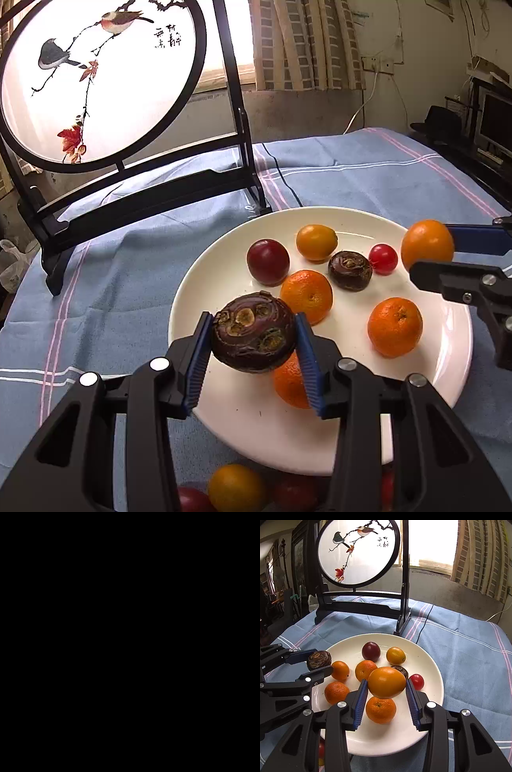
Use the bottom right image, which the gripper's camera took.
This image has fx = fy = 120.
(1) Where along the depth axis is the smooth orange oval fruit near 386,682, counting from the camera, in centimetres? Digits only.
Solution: 10.7
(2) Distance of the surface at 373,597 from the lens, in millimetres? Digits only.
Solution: 550
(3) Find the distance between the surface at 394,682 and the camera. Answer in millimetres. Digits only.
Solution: 109
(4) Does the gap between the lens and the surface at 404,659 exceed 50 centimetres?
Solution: no
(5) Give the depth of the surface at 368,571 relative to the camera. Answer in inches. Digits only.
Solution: 11.9
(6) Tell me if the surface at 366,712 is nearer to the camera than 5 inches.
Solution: no
